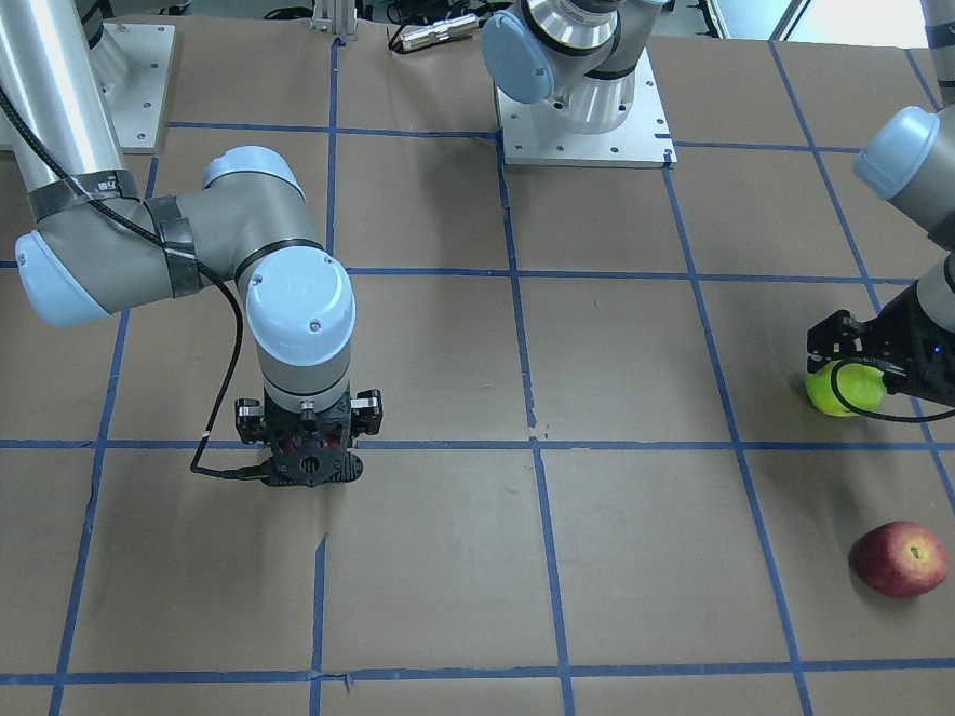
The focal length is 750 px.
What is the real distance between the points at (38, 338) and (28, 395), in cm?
7.6
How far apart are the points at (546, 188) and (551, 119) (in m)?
0.12
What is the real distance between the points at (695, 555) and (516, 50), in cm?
60.5
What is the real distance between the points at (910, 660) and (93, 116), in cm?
92.5
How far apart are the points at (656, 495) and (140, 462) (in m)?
0.57
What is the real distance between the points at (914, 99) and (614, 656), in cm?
101.0
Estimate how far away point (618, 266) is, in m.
0.99
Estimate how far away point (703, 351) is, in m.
0.94
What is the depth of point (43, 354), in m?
0.90
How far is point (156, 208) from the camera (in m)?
0.57
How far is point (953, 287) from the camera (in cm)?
67.4
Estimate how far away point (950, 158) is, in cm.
63.2
